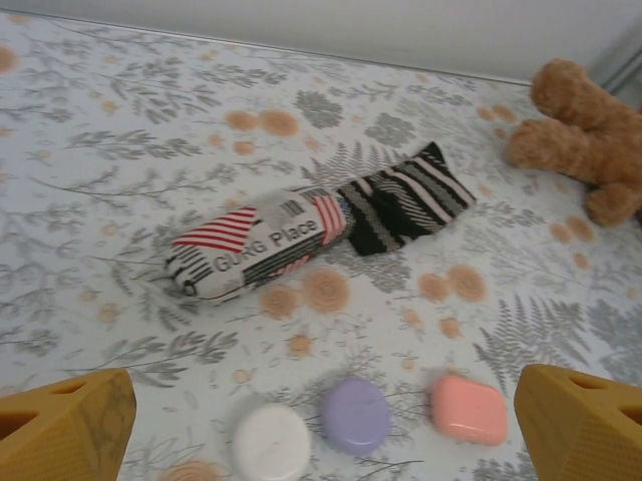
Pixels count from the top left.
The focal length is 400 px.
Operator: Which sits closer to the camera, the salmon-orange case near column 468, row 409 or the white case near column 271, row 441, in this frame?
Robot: the white case
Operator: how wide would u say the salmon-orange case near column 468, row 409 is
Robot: around 6.0 cm
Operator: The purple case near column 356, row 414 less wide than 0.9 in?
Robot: nope
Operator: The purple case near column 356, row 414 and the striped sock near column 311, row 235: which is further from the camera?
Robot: the striped sock
